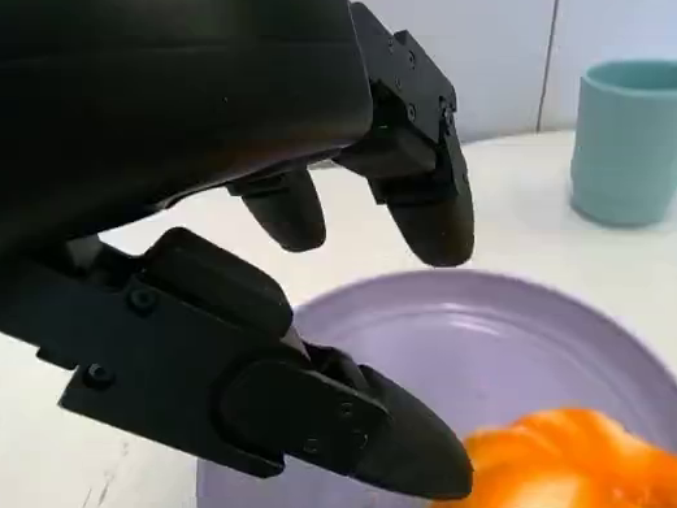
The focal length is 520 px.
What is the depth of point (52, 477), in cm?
22.5
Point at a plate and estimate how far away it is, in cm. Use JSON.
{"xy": [504, 355], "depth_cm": 26.7}
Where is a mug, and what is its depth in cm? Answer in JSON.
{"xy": [645, 140], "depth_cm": 32.7}
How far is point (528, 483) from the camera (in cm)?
15.1
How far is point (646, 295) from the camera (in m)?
0.307
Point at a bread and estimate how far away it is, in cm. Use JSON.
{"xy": [568, 504], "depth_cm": 14.3}
